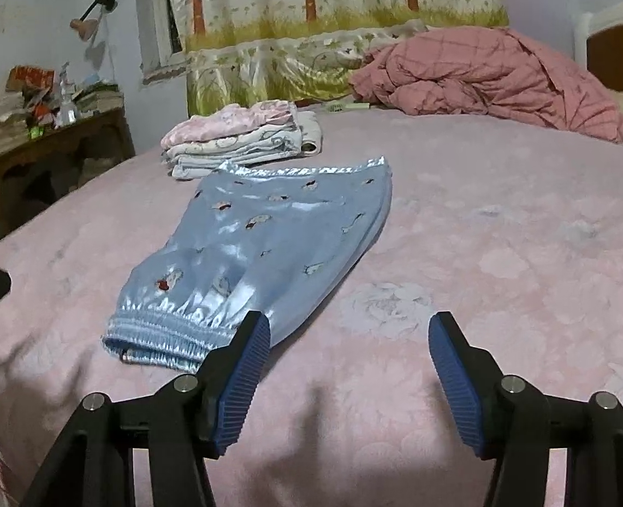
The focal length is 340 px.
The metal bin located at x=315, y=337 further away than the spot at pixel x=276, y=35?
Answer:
Not in view
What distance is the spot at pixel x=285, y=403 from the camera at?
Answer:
Approximately 187 mm
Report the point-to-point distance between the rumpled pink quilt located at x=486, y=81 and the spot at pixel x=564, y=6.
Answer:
Approximately 884 mm
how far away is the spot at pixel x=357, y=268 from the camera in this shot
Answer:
Approximately 293 mm
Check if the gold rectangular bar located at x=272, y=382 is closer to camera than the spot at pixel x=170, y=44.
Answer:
Gold rectangular bar not visible
